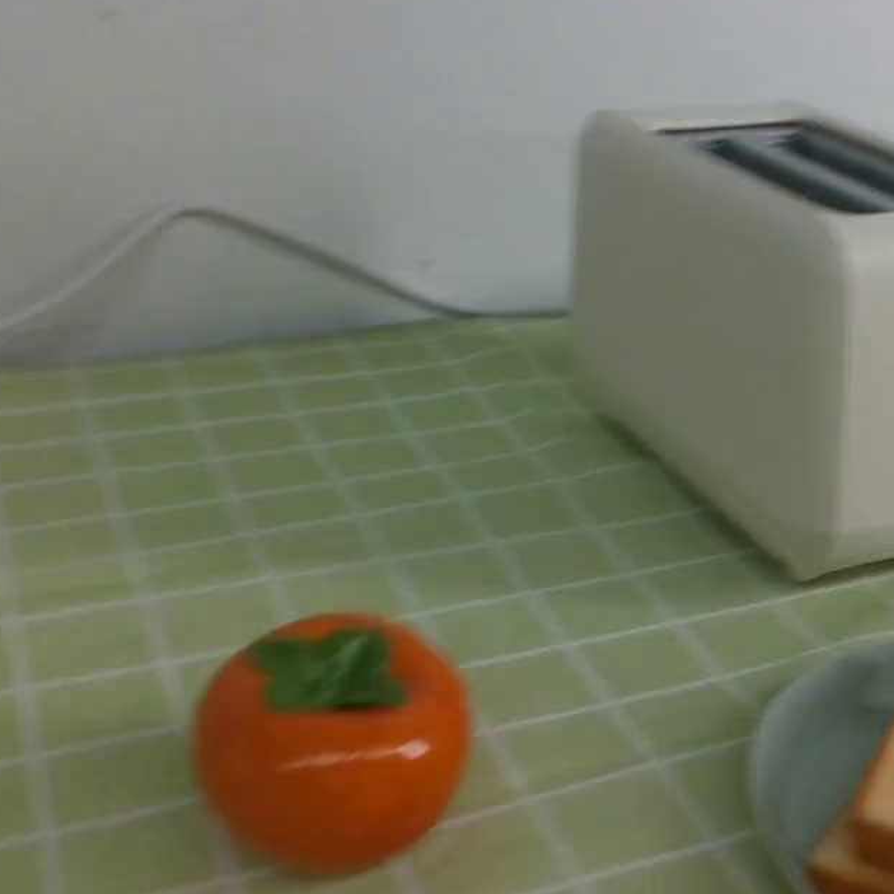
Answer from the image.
| real distance the plate at pixel <820, 734> to the orange persimmon at pixel <336, 717> | 0.174 m |
| the orange persimmon est. width | 0.078 m |
| the orange persimmon observed depth | 0.358 m |
